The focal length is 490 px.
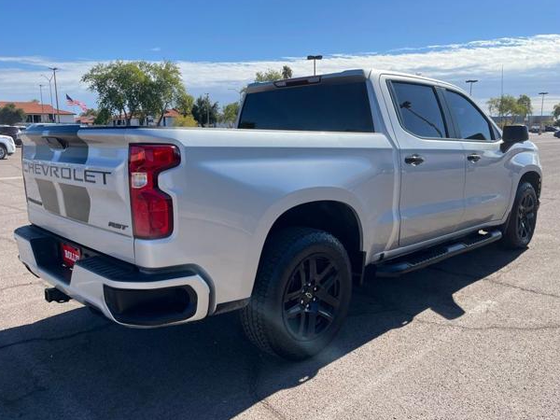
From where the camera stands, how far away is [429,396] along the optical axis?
2918 mm

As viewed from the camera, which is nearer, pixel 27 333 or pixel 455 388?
pixel 455 388

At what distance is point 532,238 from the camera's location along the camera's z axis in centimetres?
666

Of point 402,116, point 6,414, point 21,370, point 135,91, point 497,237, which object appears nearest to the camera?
point 6,414

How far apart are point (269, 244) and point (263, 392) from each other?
90 centimetres

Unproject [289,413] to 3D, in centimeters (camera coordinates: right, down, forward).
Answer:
(6, 114, 277)

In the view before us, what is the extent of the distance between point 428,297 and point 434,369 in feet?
4.60

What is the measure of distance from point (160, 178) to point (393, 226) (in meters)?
2.03

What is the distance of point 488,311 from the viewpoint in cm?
418

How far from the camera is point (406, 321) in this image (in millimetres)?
4023

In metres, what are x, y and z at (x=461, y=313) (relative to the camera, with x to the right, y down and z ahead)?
(1.54, 0.87, 4.16)

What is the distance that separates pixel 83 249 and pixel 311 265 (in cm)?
143

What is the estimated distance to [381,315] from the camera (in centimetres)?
417

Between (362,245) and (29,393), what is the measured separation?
2.38 metres

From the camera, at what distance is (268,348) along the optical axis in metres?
3.15

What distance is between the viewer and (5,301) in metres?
4.44

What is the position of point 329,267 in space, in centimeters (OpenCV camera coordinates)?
(35, 40, 342)

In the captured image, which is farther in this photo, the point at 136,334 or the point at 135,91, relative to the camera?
the point at 135,91

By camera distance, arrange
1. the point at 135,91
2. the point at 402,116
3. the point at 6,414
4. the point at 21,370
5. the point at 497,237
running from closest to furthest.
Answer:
the point at 6,414
the point at 21,370
the point at 402,116
the point at 497,237
the point at 135,91

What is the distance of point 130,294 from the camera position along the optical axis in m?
2.53

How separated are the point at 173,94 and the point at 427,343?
74.8 metres

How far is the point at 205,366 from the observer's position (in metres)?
3.31

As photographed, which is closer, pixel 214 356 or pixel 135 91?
pixel 214 356
